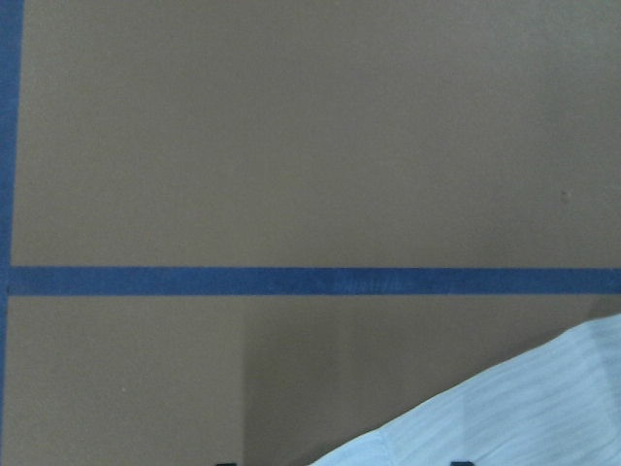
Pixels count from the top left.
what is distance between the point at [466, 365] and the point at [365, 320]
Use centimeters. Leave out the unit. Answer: 4.2
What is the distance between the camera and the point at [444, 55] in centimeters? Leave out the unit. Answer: 17.6
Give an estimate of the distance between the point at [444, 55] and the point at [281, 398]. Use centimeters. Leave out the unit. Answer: 14.3
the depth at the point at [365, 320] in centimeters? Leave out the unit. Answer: 16.5
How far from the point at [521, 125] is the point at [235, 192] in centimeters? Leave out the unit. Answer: 11.4
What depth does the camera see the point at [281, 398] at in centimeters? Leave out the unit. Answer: 16.0
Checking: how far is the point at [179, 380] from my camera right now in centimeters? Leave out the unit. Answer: 15.7
